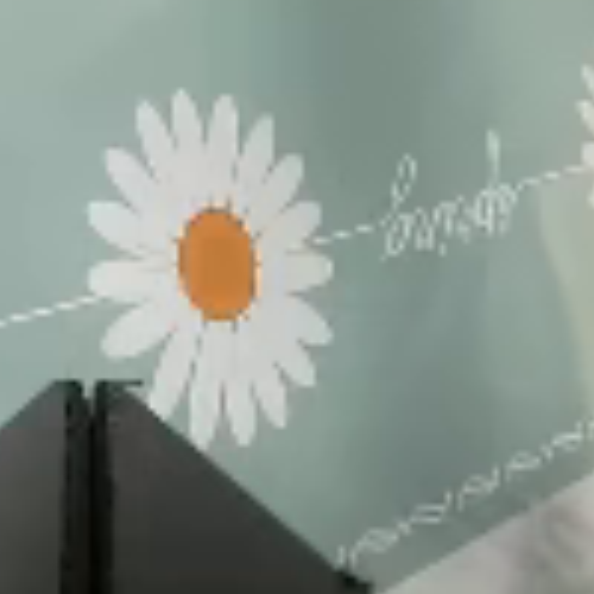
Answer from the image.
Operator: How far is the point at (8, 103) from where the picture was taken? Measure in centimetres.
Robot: Roughly 42cm.
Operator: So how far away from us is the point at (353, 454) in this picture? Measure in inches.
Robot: It's 21in away.
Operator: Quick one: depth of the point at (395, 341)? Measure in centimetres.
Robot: That's 56cm.
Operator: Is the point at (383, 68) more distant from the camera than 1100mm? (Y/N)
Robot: N
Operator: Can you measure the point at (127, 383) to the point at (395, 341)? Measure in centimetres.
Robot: I'd say 14cm.
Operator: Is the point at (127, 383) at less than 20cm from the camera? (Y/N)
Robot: N
